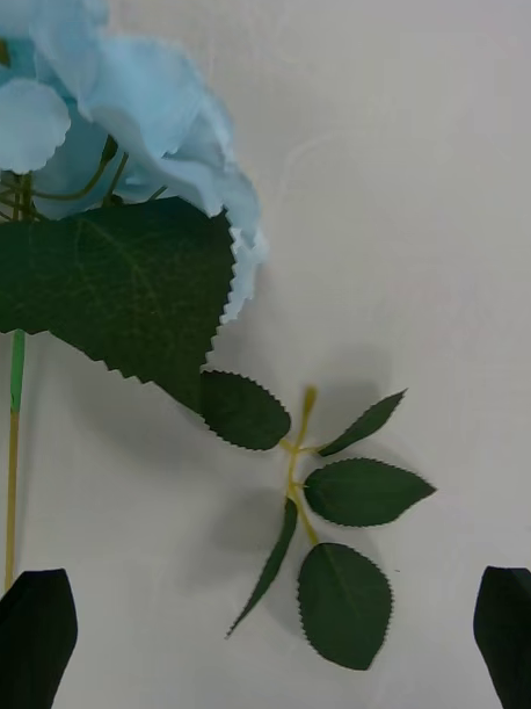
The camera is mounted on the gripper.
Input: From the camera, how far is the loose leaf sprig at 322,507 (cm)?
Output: ~19.9 cm
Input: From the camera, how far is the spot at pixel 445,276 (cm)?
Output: ~19.5 cm
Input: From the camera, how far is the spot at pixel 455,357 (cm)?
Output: ~19.9 cm
